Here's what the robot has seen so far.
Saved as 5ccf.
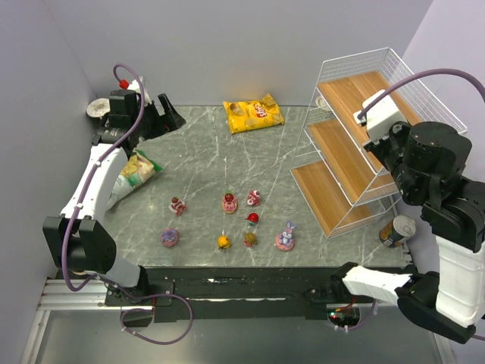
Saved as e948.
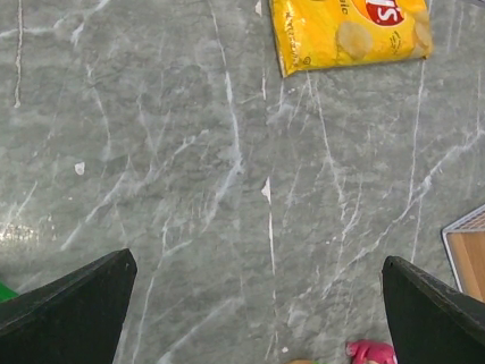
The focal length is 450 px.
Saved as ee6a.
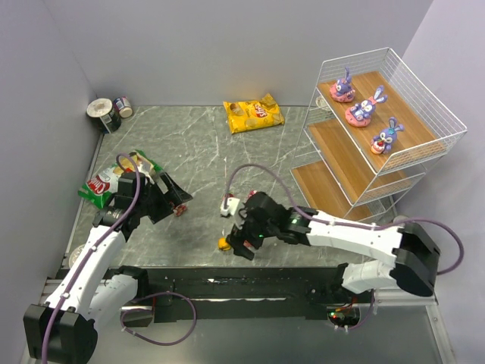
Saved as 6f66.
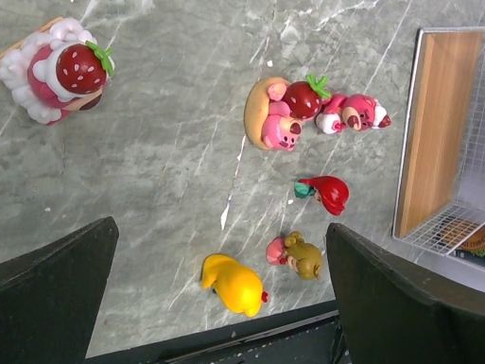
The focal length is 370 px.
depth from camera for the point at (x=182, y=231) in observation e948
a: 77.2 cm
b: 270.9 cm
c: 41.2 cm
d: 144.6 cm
c
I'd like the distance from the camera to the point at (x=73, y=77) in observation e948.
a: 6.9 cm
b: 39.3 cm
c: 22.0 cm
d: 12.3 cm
b
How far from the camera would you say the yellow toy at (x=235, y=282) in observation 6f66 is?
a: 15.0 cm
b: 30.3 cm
b
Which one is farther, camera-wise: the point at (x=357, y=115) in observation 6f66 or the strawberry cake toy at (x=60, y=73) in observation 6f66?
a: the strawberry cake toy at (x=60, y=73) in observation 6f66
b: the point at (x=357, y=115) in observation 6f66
b
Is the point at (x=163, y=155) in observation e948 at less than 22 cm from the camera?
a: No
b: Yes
a
